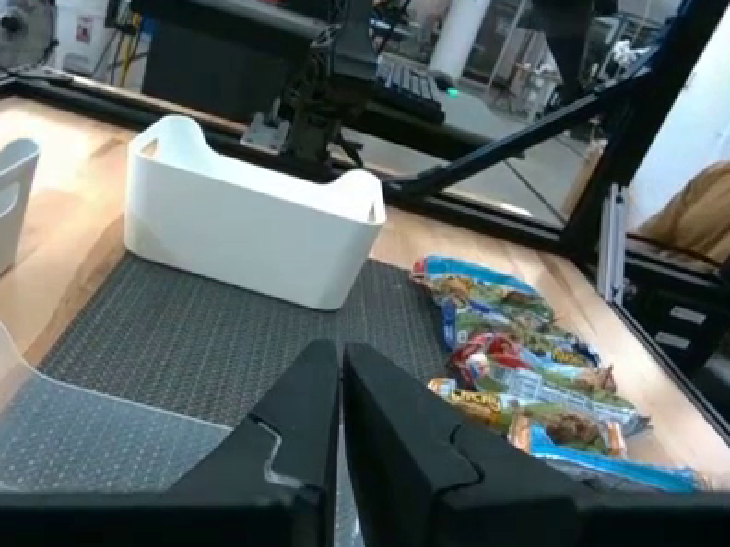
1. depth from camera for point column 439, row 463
2.6 inches
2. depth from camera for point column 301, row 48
38.9 inches
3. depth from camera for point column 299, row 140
29.4 inches
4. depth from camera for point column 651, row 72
28.3 inches
